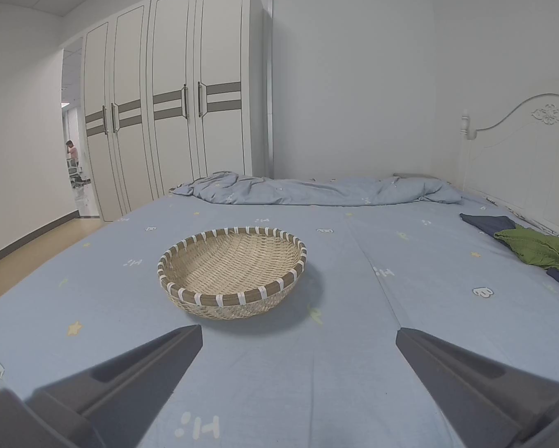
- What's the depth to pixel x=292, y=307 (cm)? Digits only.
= 35.4
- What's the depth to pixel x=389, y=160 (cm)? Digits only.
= 177.0
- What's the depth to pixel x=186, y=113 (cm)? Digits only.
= 132.9
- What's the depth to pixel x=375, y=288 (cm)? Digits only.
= 38.0
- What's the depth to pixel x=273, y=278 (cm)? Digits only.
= 41.0
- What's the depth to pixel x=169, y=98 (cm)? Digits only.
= 129.6
